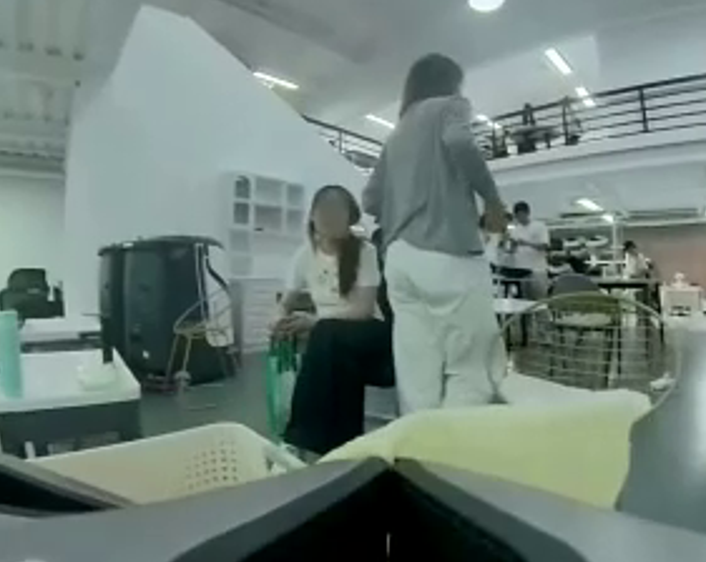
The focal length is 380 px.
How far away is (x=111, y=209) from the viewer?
10.242ft

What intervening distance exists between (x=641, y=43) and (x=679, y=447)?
603.6 cm

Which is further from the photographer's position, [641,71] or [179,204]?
[641,71]

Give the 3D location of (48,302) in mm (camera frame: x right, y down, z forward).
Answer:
(-2294, 164, 2498)

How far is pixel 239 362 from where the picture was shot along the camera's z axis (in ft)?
10.709

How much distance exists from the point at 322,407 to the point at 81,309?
8.383ft

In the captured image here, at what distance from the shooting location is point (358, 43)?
6.575 m

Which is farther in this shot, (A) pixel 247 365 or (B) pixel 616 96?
(B) pixel 616 96

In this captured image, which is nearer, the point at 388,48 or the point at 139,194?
the point at 139,194

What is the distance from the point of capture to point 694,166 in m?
4.021

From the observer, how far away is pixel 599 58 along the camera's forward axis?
16.010ft

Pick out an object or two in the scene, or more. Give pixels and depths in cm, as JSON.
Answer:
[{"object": "basket", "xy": [174, 465], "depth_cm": 40.0}]

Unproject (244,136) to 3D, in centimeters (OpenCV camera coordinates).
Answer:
(-125.4, -164.4, 415.6)

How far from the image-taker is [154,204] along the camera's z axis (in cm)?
344.8

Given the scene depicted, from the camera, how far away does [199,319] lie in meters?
2.632

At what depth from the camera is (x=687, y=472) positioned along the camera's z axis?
1098 millimetres

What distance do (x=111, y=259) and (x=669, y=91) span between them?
6.991 m

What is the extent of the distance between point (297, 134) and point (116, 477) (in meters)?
4.787
